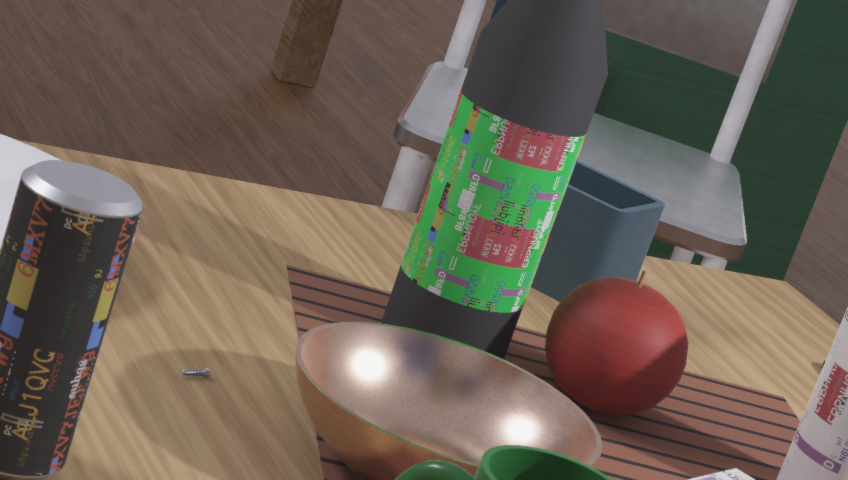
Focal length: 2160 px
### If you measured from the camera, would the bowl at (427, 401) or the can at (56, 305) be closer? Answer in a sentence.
Between the bowl at (427, 401) and the can at (56, 305), the one closer to the camera is the can.

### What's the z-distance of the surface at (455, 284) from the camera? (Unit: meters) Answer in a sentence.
From where the picture was taken, the surface at (455, 284) is about 1.23 metres away.

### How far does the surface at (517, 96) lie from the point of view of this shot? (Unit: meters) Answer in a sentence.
From the lens, the surface at (517, 96) is about 1.20 metres away.

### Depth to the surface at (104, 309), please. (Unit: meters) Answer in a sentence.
Looking through the camera, the surface at (104, 309) is about 0.93 metres away.

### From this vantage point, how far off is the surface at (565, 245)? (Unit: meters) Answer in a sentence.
The surface at (565, 245) sits 1.43 metres from the camera.

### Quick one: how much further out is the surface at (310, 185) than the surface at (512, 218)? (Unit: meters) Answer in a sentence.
Relative to the camera, the surface at (310, 185) is deeper than the surface at (512, 218) by 2.59 metres.

